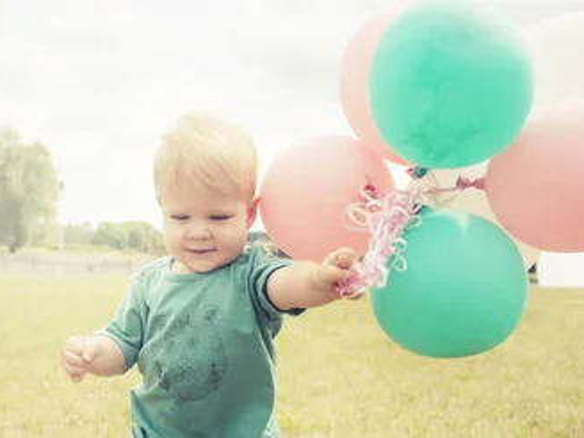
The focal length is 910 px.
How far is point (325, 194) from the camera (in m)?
1.628
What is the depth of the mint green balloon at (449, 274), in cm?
150.0
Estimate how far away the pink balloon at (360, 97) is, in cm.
167.6
